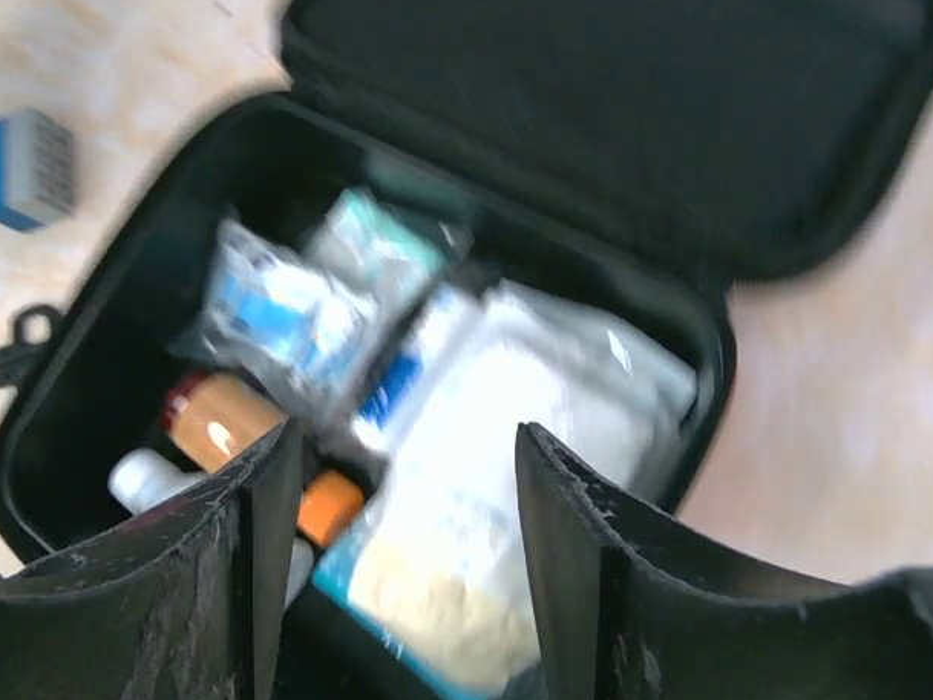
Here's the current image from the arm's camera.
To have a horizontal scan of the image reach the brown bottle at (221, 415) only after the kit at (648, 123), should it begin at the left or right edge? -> Right
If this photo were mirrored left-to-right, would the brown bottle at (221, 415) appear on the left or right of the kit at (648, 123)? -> Right
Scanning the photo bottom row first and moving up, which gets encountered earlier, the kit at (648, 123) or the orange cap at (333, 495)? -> The orange cap
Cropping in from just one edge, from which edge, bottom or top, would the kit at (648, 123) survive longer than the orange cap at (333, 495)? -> Bottom
